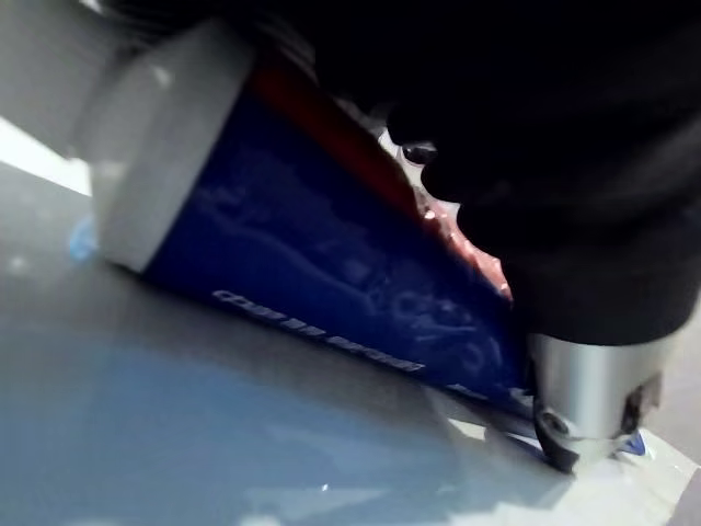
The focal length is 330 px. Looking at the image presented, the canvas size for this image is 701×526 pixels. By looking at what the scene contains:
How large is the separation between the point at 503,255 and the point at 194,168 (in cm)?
7.9

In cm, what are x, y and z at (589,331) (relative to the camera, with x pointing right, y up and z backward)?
(7.2, -1.8, -10.3)

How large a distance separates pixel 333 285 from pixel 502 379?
0.274 feet

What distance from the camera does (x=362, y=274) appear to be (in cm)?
8.7

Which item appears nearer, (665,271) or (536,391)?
(665,271)

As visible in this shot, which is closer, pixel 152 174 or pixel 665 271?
pixel 152 174

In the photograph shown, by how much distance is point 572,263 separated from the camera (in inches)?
3.34

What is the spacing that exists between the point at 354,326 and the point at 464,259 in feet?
0.144

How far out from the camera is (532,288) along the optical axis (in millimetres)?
98

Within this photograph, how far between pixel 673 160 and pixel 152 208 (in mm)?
103

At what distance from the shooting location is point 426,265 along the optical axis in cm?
9.5

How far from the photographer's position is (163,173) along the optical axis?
6.2cm

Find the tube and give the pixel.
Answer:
(330, 264)

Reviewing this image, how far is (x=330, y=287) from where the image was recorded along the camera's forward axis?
8.6 centimetres

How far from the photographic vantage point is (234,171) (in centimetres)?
6.6

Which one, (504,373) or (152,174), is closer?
(152,174)

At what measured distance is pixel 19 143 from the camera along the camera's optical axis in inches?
3.75

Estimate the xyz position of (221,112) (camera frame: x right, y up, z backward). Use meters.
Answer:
(-0.025, 0.029, -0.060)
